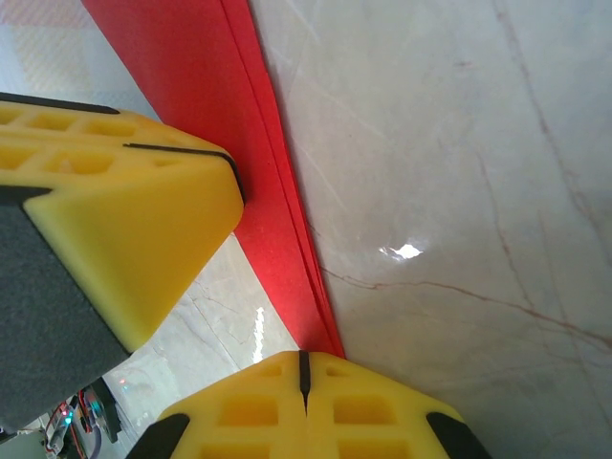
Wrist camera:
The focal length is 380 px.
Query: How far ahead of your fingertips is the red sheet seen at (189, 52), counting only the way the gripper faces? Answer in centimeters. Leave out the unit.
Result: 2.7
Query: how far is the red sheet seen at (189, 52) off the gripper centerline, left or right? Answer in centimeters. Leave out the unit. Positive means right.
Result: -2.7
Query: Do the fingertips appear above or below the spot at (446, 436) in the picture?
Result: above
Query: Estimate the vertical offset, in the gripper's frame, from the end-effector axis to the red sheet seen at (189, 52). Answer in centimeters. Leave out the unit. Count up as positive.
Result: 7.1
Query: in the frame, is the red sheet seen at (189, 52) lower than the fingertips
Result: no
